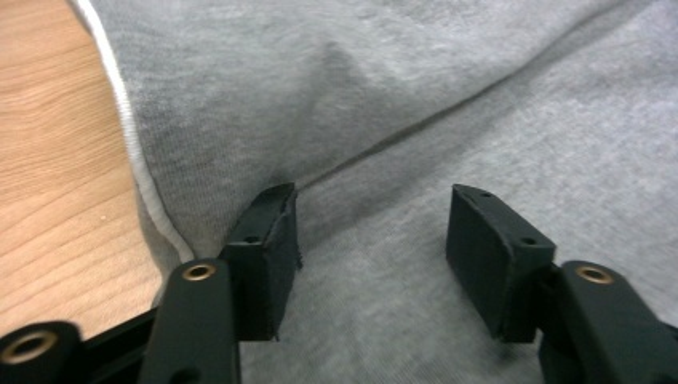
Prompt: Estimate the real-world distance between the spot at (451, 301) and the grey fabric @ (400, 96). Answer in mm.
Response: 60 mm.

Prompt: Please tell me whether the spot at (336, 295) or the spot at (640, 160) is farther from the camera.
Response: The spot at (640, 160).

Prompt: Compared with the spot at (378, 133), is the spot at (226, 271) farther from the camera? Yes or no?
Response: No.

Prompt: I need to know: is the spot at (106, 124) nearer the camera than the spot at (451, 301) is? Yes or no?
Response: No.

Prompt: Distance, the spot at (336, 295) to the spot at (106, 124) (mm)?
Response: 120 mm.

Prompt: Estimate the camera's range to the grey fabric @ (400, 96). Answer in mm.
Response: 105 mm.

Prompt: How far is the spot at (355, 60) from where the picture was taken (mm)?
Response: 102 mm.

